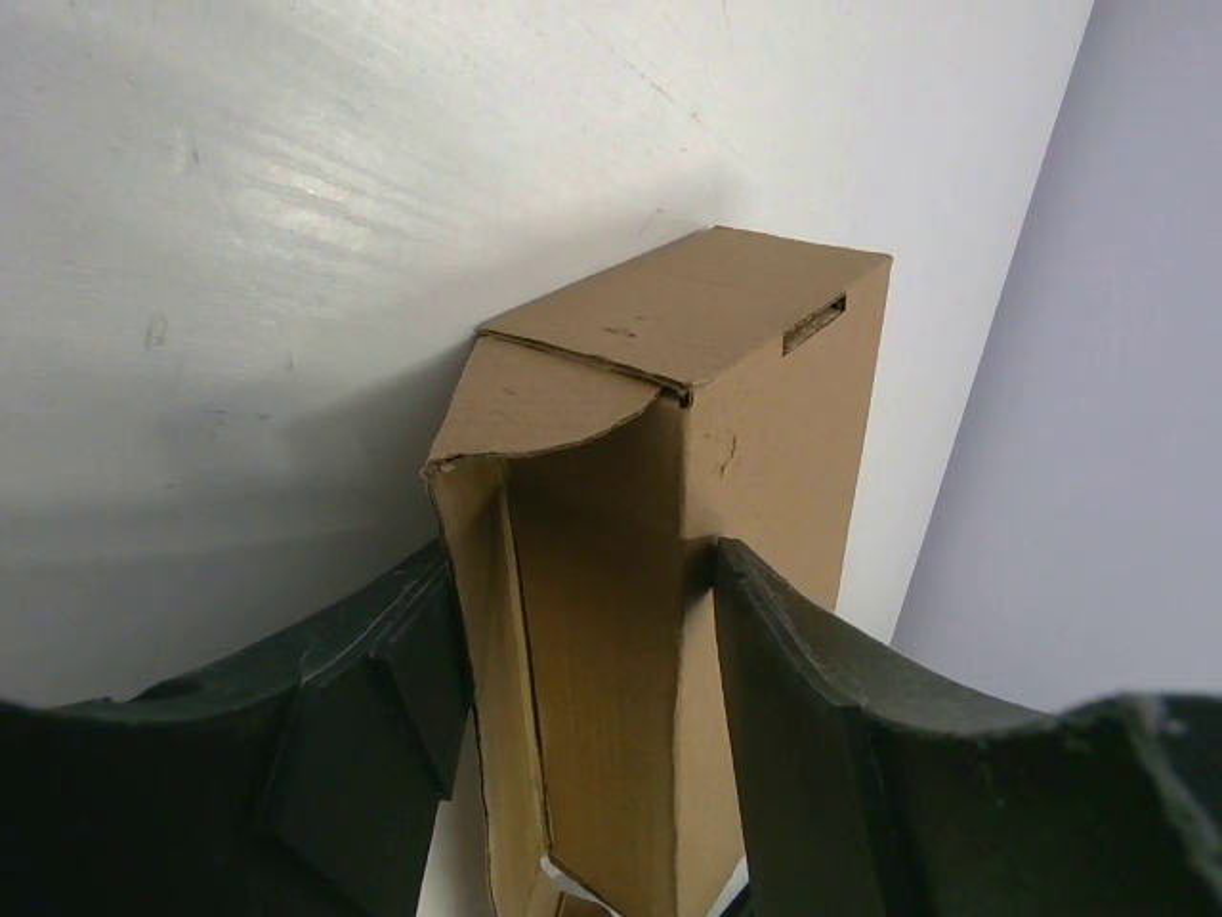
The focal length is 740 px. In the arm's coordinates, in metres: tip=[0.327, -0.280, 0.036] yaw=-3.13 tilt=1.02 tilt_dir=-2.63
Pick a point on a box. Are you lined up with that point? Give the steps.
Box: at (764, 381)
Going straight down, the gripper lands at: (592, 539)
Error right in the picture ≈ 0.021 m
Error up in the picture ≈ 0.034 m
Picture right, in the arm's axes = (cos(yaw), sin(yaw)) = (cos(-3.13), sin(-3.13)) = (-1.000, -0.012)
Picture up, in the arm's axes = (-sin(yaw), cos(yaw)) = (0.012, -1.000)
Move = error right × picture right + error up × picture up = 0.021 × (-1.000, -0.012) + 0.034 × (0.012, -1.000) = (-0.021, -0.034) m
Target = tip + move = (0.327, -0.280) + (-0.021, -0.034) = (0.306, -0.314) m
Distance to move = √((-0.021)² + (-0.034)²) = 0.040 m
Lined up (within 0.02 m)? 0.040 ≥ 0.02, so no
